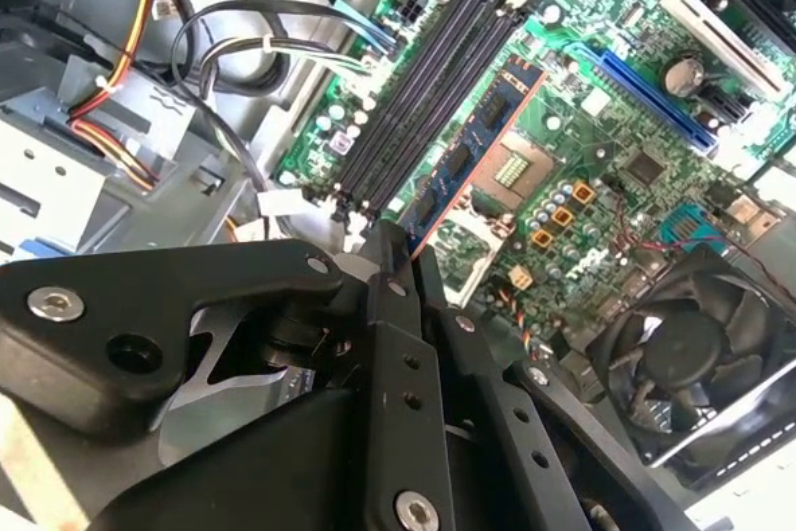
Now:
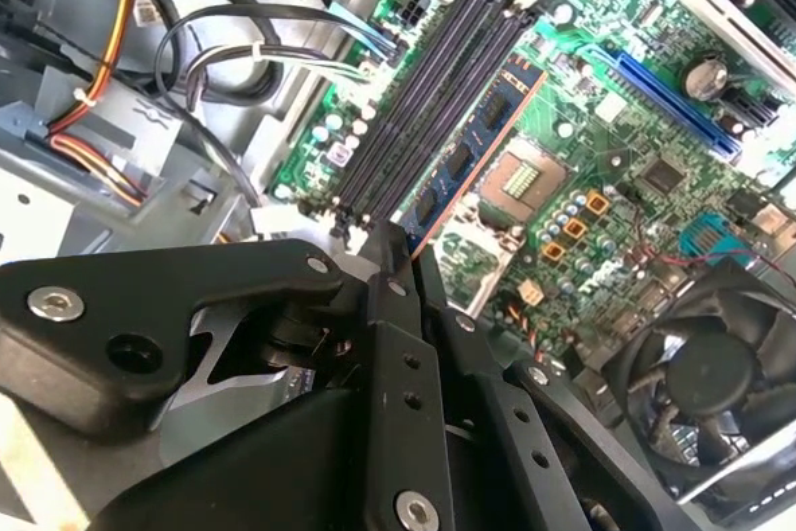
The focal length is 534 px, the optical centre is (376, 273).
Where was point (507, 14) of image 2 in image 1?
[499, 13]
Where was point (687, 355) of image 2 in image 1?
[664, 333]
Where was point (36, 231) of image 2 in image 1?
[71, 200]
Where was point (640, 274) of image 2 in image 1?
[623, 261]
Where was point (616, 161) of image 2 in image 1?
[601, 153]
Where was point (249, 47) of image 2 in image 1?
[260, 39]
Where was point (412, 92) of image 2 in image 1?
[410, 85]
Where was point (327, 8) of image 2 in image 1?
[332, 5]
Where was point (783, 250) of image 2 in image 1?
[755, 238]
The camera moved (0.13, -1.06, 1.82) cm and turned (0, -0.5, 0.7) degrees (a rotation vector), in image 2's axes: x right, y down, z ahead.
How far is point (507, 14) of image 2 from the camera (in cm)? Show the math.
In image 1: (499, 13)
Lens distortion: small
Corrected for the turn = (499, 13) rotated by (0, 0.5, -0.7) degrees = (501, 11)
Shift in x = 501 − 507 = -6 px, too small to triangulate
Depth by eye ≈ 25.4 cm
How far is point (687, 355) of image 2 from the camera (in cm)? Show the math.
In image 1: (664, 333)
Lens distortion: small
Corrected for the turn = (664, 333) rotated by (0, 0.5, -0.7) degrees = (671, 330)
Shift in y = 330 − 355 = -25 px
Pixels from centre = 330 − 273 = 57 px
Depth = (focal length × move down − pixels from centre × move ahead) / shift = (534 × (-1.06) − 57 × 1.82) / (-25) = (-566.04 − 103.74) / (-25) = -669.78 / (-25) = 26.8 cm
